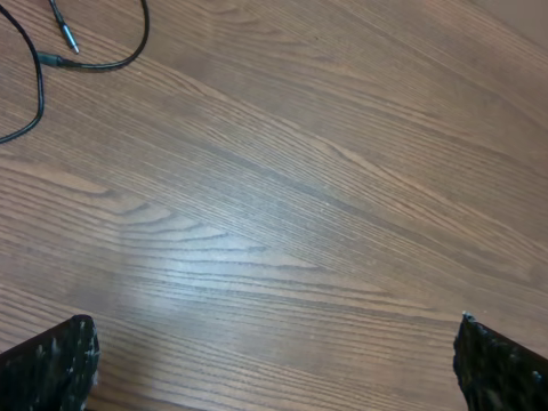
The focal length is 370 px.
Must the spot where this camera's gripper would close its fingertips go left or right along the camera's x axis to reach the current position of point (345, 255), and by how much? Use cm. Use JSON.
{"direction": "right", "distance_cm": 8.9}

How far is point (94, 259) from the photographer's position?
1.232 feet

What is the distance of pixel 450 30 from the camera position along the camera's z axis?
0.610 metres

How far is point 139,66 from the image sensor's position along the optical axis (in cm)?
42.7

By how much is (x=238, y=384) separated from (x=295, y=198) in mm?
220

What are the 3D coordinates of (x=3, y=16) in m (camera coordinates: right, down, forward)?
(-0.283, -0.198, 0.391)

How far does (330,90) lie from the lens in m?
0.508

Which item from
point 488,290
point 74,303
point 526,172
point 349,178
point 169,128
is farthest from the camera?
point 526,172

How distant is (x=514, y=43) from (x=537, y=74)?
0.232 feet

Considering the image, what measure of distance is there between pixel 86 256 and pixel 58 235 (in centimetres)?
3.3

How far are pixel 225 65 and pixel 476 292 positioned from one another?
467 millimetres

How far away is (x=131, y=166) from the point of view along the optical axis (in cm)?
40.5

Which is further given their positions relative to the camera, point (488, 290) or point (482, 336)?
point (488, 290)

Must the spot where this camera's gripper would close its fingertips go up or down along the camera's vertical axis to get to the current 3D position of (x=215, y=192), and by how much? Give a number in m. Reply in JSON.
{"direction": "up", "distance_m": 0.049}

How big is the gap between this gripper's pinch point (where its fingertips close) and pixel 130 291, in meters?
0.326

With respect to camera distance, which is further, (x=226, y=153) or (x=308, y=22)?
(x=308, y=22)

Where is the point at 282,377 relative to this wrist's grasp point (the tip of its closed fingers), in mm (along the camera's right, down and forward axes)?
(9, 159, 319)

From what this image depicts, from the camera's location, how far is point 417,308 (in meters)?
0.488

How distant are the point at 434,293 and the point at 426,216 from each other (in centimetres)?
10.8

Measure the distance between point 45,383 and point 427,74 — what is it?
0.623m

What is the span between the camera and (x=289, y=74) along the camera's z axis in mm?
491

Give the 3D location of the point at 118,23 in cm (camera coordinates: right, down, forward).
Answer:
(-18.0, -21.1, 42.9)

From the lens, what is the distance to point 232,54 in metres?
0.469

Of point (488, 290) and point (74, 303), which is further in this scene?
point (488, 290)

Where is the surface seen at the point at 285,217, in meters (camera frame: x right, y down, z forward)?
(0.014, 0.015, 0.451)

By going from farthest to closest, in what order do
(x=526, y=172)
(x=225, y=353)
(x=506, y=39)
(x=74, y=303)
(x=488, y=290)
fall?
(x=506, y=39), (x=526, y=172), (x=488, y=290), (x=225, y=353), (x=74, y=303)

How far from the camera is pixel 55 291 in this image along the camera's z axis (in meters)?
0.359
